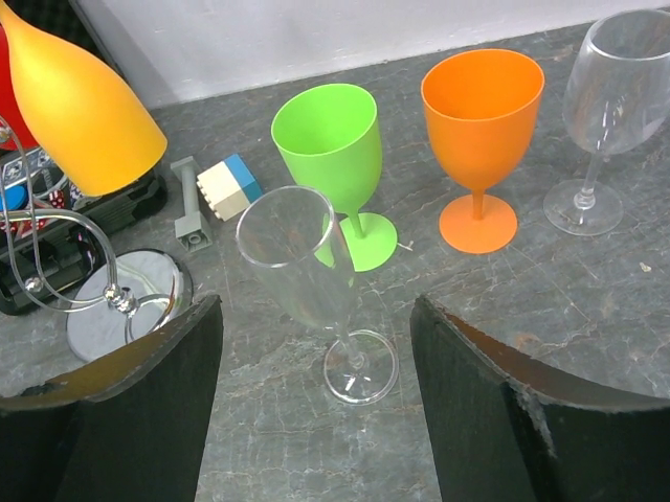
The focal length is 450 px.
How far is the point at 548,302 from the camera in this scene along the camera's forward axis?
39.4 cm

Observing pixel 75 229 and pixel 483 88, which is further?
pixel 75 229

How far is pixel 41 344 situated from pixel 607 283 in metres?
0.586

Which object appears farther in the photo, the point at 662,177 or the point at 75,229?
the point at 75,229

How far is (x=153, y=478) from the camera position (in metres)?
0.085

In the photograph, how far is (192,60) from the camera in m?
0.702

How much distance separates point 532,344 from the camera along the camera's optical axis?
0.377 metres

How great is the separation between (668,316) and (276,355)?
33.0cm

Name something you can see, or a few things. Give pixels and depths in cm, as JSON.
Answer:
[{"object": "blue-and-white block", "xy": [229, 187], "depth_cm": 53.1}]

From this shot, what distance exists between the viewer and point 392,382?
1.265 feet

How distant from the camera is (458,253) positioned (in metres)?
0.443

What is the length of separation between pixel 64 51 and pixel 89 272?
30.5 centimetres

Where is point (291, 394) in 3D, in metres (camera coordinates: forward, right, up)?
(0.401, -0.039, -0.128)

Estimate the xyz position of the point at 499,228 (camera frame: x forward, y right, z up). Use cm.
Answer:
(44.5, 16.0, 2.2)

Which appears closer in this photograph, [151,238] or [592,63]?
[592,63]

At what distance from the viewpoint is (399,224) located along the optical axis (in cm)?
48.0

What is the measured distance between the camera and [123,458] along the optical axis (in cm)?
7.2

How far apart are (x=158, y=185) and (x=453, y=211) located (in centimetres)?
36.2
